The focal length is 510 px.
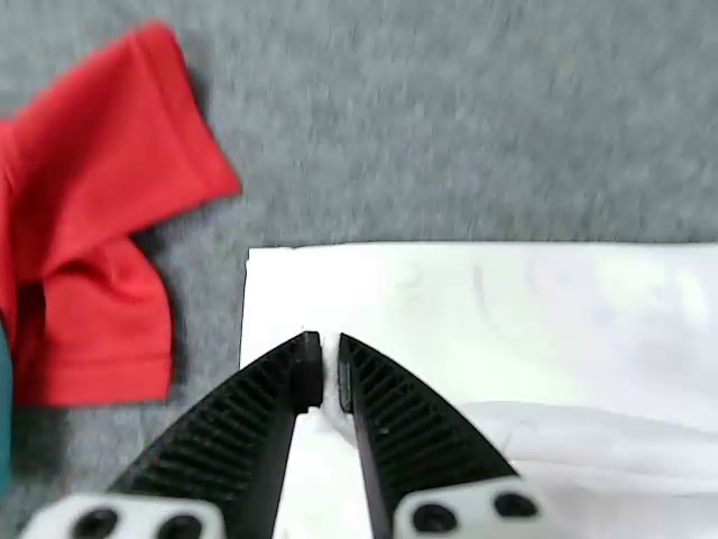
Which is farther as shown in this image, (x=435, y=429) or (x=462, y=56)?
(x=462, y=56)

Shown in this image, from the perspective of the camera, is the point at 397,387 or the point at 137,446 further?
the point at 137,446

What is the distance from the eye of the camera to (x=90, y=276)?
0.222 metres

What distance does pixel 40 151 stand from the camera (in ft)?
0.713

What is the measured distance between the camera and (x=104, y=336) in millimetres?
219

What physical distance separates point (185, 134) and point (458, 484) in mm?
200

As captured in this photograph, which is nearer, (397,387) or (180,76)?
(397,387)

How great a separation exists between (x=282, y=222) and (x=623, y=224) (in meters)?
0.160

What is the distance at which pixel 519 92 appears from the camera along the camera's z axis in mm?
246

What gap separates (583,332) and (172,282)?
18.2cm

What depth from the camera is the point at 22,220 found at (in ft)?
0.724

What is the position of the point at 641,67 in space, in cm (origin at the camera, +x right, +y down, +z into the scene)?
(14.5, -9.6, 25.1)

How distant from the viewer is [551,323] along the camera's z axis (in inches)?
8.65

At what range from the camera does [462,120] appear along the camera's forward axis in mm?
243

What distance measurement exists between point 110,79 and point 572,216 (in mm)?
217

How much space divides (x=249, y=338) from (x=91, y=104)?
0.400ft

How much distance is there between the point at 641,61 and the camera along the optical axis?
9.91 inches

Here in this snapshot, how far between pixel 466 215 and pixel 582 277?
0.057 m

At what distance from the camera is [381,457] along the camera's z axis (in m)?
0.088

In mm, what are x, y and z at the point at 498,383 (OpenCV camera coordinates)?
(64, 51, 215)

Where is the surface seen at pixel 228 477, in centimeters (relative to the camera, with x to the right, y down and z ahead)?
(-1.9, 3.5, 8.3)
